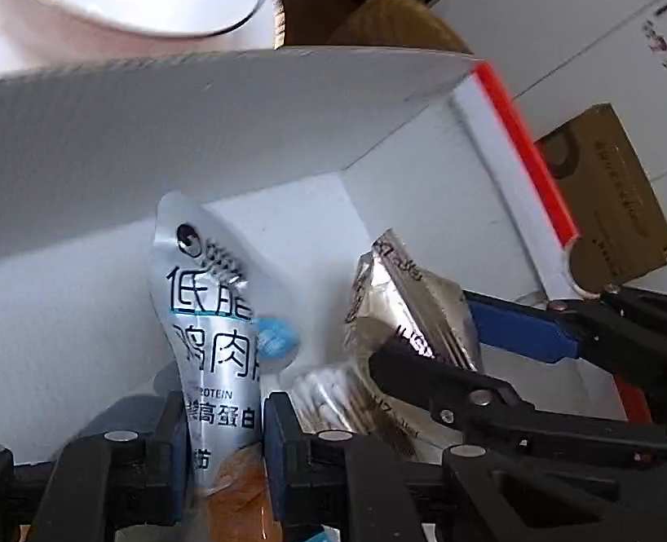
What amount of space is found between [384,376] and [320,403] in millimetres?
43

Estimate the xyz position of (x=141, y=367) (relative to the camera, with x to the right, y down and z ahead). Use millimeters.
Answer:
(-70, 36, 217)

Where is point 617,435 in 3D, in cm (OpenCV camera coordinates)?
(8.0, 4.5, 15.2)

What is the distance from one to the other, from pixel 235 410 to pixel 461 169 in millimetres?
173

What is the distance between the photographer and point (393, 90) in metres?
0.236

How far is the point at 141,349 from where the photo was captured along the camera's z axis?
21.9 centimetres

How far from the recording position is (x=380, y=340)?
215mm

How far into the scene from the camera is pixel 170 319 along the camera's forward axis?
5.95 inches

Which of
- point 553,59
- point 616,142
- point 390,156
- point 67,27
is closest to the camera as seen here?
point 67,27

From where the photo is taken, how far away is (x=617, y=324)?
0.669ft

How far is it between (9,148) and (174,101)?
0.153 ft

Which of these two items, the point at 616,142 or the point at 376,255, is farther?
the point at 616,142

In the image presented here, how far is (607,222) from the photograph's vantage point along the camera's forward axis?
149.3 centimetres

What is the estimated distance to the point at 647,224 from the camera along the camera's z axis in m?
1.426

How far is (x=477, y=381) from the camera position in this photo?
185 mm

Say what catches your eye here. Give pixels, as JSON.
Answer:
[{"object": "orange window", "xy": [243, 516]}]

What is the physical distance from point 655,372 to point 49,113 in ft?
0.659

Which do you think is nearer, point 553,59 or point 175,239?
point 175,239
